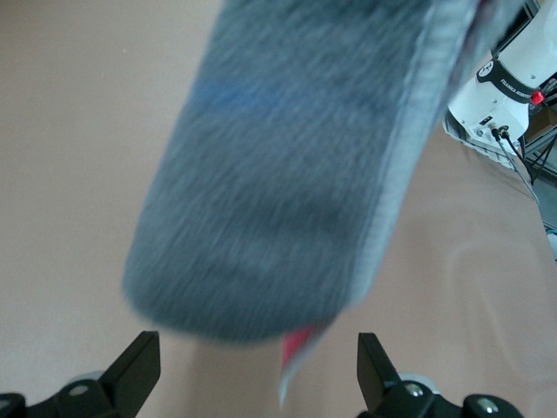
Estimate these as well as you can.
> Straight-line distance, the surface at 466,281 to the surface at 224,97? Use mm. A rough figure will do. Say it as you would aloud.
Five hundred sixty-five millimetres.
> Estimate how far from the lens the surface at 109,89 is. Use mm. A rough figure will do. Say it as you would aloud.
Four hundred seventy-two millimetres.
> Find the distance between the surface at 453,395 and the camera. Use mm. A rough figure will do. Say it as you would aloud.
Four hundred forty-four millimetres.
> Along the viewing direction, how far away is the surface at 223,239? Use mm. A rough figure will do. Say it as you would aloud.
One hundred thirty-nine millimetres.
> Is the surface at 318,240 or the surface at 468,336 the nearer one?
The surface at 318,240.
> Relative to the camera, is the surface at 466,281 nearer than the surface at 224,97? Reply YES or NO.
NO.
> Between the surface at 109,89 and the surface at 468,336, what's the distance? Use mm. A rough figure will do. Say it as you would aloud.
Six hundred thirty-eight millimetres.
